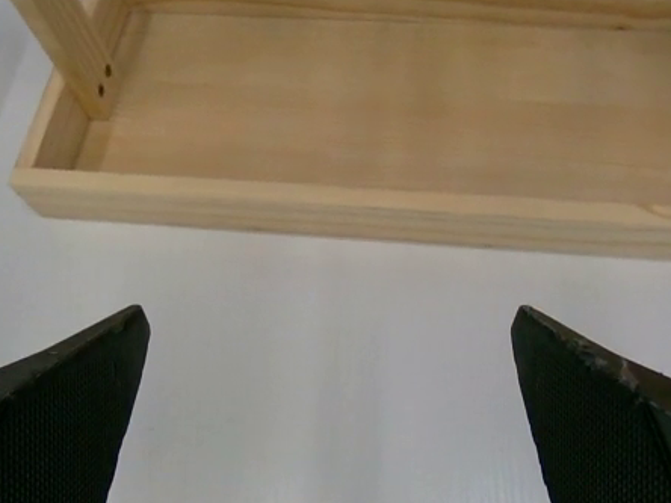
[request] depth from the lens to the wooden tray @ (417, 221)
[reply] 0.411 m or so.
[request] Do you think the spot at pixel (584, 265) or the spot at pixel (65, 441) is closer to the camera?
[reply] Looks like the spot at pixel (65, 441).
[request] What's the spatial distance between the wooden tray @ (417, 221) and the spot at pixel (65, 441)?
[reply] About 0.328 m, straight-line.
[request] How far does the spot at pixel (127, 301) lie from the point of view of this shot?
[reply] Close to 0.435 m.
